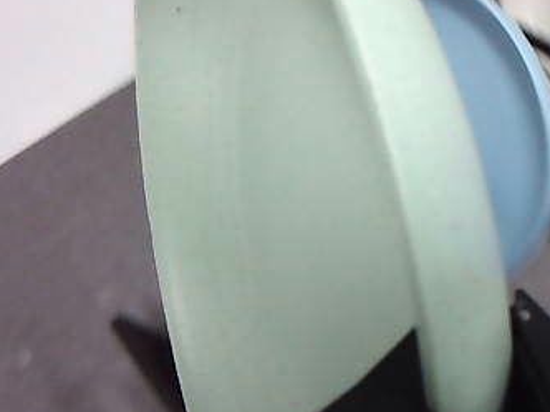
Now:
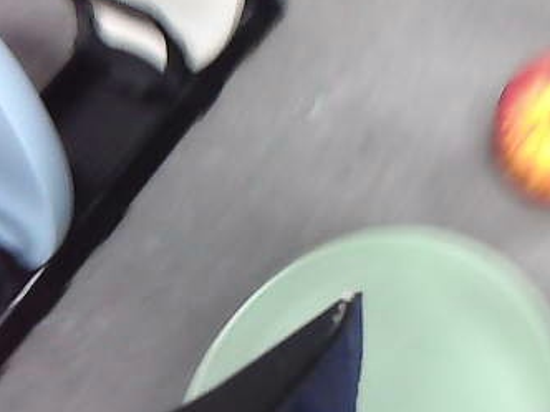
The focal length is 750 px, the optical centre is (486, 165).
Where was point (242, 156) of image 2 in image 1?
out of view
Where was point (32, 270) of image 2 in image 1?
hidden
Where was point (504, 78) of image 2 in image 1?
out of view
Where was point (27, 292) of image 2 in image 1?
hidden
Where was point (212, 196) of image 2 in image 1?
out of view
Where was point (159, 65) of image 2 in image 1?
out of view
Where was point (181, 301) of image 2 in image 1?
out of view
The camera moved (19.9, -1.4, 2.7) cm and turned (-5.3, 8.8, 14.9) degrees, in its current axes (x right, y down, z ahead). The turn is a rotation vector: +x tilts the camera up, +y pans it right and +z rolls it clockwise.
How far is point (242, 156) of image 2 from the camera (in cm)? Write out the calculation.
Same point in image 1: out of view, so can't triangulate
Estimated depth ≈ 49.9 cm
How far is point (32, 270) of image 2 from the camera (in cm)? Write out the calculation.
Same point in image 1: hidden, so can't triangulate
Estimated depth ≈ 45.4 cm
